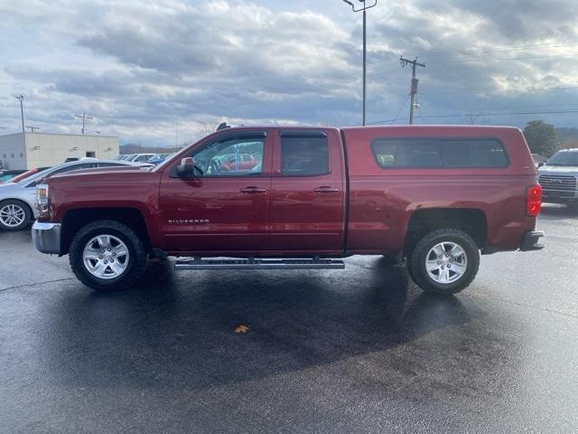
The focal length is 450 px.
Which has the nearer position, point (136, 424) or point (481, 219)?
point (136, 424)

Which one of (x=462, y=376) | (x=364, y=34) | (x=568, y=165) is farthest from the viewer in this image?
(x=364, y=34)

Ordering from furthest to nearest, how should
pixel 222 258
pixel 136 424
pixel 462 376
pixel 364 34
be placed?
pixel 364 34
pixel 222 258
pixel 462 376
pixel 136 424

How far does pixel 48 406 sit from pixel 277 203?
3200 mm

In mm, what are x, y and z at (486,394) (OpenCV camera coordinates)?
(1490, 1340, 3432)

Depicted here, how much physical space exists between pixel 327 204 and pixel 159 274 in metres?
2.85

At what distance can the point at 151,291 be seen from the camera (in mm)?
5859

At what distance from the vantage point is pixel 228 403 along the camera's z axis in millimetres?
3244

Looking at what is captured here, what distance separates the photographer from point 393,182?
18.3 feet

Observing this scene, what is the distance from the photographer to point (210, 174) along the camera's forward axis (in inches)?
221

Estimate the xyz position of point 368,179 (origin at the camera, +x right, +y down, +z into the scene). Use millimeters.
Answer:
(982, -461, 5586)

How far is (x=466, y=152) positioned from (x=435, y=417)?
3.63 meters

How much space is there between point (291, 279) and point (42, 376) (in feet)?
11.5

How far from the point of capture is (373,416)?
10.2ft

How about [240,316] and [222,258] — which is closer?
[240,316]

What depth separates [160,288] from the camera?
600cm

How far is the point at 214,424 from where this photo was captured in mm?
2996

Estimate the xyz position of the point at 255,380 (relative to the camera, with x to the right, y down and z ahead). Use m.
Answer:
(-0.27, 1.29, 3.59)

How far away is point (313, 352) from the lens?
13.4 ft

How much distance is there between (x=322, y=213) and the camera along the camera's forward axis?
5598mm

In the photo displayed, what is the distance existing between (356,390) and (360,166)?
2.92m

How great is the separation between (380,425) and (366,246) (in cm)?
298

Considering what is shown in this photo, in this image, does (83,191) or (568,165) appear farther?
(568,165)
